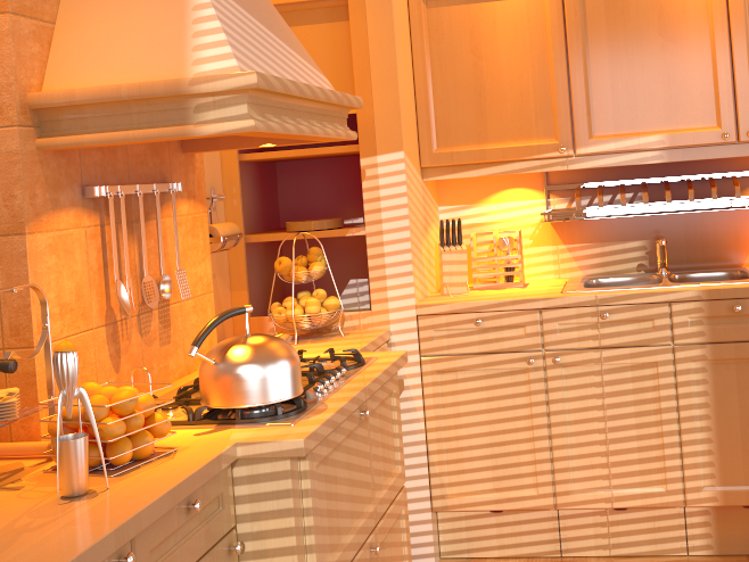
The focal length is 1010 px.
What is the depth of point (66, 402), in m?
1.811
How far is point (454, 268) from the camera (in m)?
3.861
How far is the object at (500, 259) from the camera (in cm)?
402.6
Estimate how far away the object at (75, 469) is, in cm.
186.9
